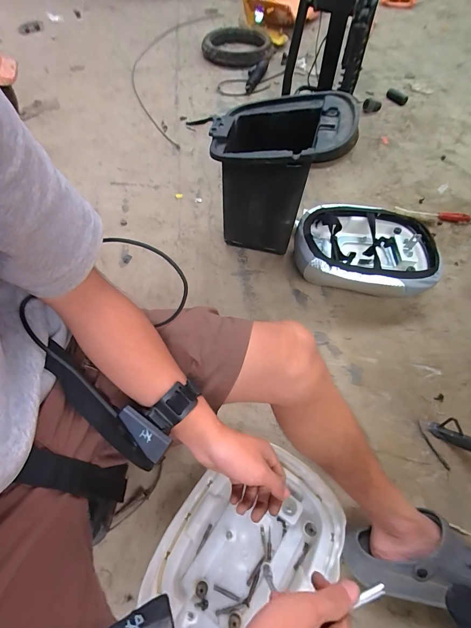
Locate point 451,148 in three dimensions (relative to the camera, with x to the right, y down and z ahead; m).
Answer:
(0.812, -0.623, 1.146)

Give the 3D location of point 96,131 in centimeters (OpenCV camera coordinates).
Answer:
(-53.0, -69.6, 115.9)

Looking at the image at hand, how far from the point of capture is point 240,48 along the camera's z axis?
48.94 inches

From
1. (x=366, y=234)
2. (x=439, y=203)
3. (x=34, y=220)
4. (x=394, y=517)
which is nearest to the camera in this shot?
(x=34, y=220)

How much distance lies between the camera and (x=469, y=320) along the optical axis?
789 mm

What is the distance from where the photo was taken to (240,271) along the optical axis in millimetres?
860

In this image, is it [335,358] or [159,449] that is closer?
[159,449]

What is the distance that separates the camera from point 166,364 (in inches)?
14.48

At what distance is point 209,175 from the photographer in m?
1.022

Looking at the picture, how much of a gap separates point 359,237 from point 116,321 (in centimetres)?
71.4

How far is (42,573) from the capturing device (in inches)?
11.04

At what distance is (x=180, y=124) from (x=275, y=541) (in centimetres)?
131.1

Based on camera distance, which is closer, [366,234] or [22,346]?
[22,346]

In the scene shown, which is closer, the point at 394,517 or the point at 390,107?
the point at 394,517

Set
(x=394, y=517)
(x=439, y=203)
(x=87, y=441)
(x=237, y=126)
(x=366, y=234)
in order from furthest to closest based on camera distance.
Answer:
(x=439, y=203) → (x=366, y=234) → (x=237, y=126) → (x=394, y=517) → (x=87, y=441)

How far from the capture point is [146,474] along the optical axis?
610mm

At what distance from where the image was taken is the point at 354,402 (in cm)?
68.8

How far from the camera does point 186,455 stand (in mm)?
612

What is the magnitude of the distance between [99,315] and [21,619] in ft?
0.889

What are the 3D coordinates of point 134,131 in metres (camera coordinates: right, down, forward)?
(-0.385, -0.696, 1.160)

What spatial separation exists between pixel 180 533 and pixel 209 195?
89.3 centimetres

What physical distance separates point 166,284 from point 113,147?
25.41 inches

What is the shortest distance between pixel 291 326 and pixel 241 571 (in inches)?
17.35
